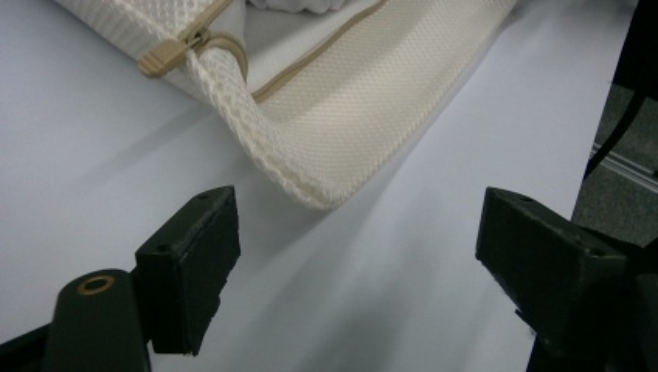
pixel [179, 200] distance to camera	15.0 cm
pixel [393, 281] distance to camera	13.9 cm
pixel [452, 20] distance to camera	23.8 cm
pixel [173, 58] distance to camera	11.8 cm
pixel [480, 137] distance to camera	19.0 cm
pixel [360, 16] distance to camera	23.0 cm
